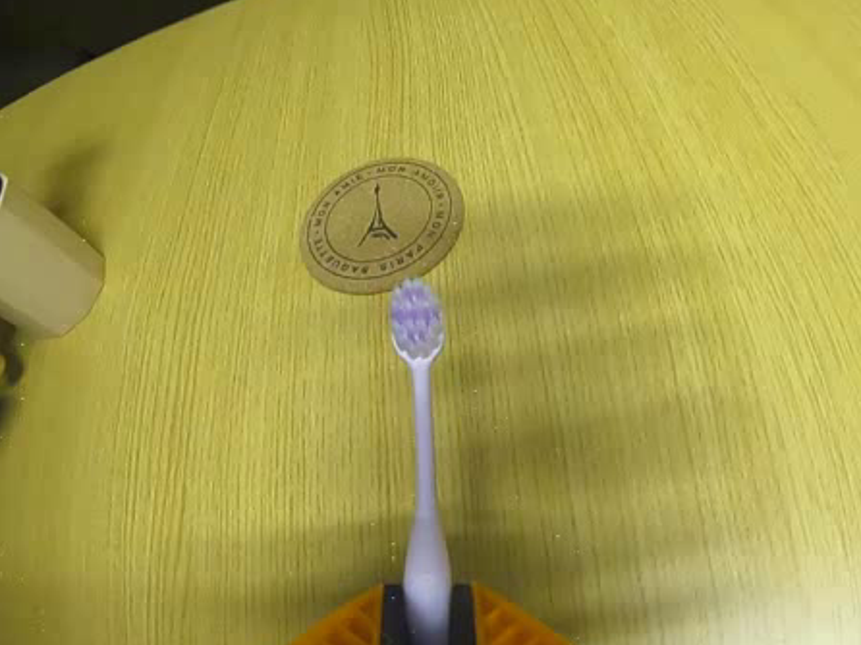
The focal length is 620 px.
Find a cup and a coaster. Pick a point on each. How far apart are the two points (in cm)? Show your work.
Cup: at (26, 267), depth ≈ 31.4 cm
Coaster: at (377, 234), depth ≈ 31.7 cm
Difference in the image plane ≈ 20.6 cm
Depth difference = 31.7 - 31.4 = 0.3 cm
Straight-line distance = sqrt(difference in the image plane^2 + depth difference^2) = sqrt(20.6^2 + 0.3^2) = 20.6 cm
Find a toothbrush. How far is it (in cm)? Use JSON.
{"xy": [429, 630], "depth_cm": 12.8}
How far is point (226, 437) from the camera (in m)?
0.287
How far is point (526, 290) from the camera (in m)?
0.278
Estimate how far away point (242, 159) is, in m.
0.390
